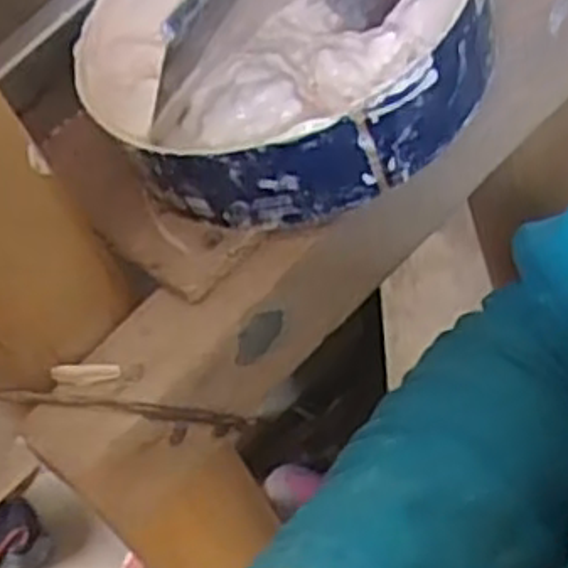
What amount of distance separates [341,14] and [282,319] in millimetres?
117

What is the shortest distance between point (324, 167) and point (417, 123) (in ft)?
0.11

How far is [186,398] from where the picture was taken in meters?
0.32

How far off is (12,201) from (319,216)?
0.10m

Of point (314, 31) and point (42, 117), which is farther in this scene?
point (42, 117)

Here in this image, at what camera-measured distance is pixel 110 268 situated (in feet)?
1.14

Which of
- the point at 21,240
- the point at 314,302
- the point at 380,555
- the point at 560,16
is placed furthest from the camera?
the point at 560,16

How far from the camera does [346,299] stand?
0.36 metres

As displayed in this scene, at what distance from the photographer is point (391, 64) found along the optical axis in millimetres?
331

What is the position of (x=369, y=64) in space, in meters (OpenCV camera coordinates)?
(0.029, -0.072, 0.332)

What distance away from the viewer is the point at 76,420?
320 millimetres

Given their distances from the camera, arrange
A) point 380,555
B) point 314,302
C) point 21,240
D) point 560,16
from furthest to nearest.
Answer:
point 560,16, point 314,302, point 21,240, point 380,555

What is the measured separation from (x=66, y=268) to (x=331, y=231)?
8.8 centimetres

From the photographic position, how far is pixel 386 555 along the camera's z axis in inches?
11.03

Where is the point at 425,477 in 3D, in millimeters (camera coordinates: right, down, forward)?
(47, 64, 317)

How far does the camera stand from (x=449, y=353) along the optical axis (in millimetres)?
388

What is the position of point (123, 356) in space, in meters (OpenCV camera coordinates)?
(-0.053, 0.025, 0.331)

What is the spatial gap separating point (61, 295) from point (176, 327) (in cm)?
3.8

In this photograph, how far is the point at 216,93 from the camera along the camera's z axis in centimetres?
33.1

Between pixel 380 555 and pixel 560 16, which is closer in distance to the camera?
pixel 380 555

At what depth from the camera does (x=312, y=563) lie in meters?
0.27

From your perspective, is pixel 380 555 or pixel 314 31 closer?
pixel 380 555

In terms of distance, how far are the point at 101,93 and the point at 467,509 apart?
193 mm
